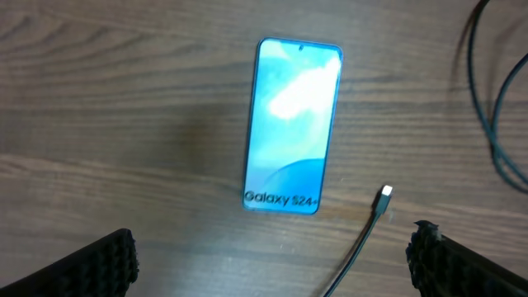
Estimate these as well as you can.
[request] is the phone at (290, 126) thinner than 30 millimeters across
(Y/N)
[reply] N
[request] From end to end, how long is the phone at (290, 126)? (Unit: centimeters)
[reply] The physical length of the phone at (290, 126) comes to roughly 15.8 centimeters.
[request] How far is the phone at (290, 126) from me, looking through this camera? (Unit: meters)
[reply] The camera is separated from the phone at (290, 126) by 0.246 meters.
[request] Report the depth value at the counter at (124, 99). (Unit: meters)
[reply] The counter at (124, 99) has a depth from the camera of 0.241 meters.
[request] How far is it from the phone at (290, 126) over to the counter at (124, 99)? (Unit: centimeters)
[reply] From the phone at (290, 126) to the counter at (124, 99) it is 15.2 centimeters.
